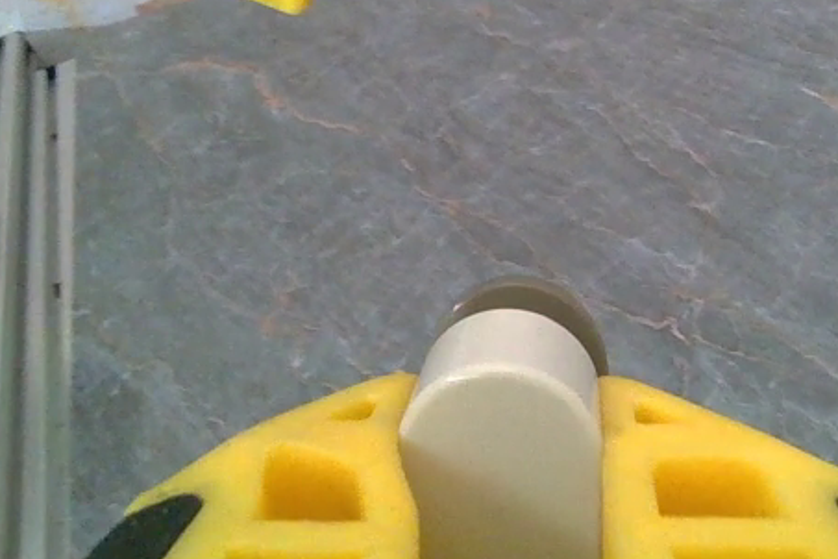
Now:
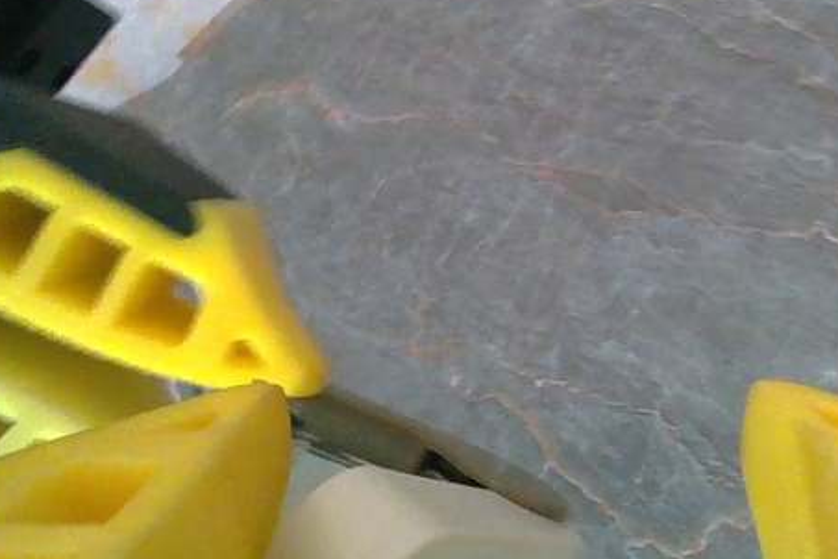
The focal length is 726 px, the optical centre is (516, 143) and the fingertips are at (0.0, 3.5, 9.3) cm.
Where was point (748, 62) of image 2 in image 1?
[654, 176]
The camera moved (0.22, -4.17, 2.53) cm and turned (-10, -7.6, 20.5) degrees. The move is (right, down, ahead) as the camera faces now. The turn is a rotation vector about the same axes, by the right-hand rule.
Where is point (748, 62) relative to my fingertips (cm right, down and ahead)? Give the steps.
Match in image 1: (654, 176)
Lens distortion: small
Corrected for the turn = (654, 176) rotated by (10, 7.6, -20.5) degrees = (738, -21)
Disparity in y = -21 - 62 = -83 px
Pixels from centre = -21 - 143 = -164 px
Depth = (focal length · move down - pixels from centre · move ahead) / disparity = (726 · (-4.17) - (-164) · 2.53) / (-83) = (-3027.42 - (-414.92)) / (-83) = -2612.5 / (-83) = 31.5 cm
Right of the camera = (x - centre x) · depth / focal length = (748 - 516) · 31.5 / 726 = 10.1 cm
Down from the camera = (y - centre y) · depth / focal length = (62 - 143) · 31.5 / 726 = -3.5 cm
Offset = (right, down, depth) - fingertips = (10.1, -3.5, 31.5) - (0.0, 3.5, 9.3) = (10.1, -7.0, 22.2) cm
Would the fingertips close on that exact spot? no
